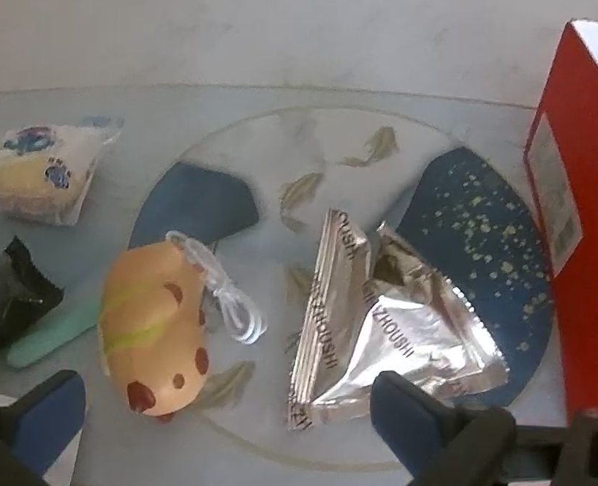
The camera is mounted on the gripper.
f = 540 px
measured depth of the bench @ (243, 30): 451 mm
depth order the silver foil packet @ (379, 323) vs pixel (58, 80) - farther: pixel (58, 80)
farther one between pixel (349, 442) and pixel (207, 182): pixel (207, 182)
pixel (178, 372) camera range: 218 mm
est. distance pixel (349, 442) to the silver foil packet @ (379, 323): 57 mm
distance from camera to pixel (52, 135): 300 mm
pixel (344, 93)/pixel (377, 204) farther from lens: pixel (344, 93)
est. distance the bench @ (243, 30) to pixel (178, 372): 335 mm
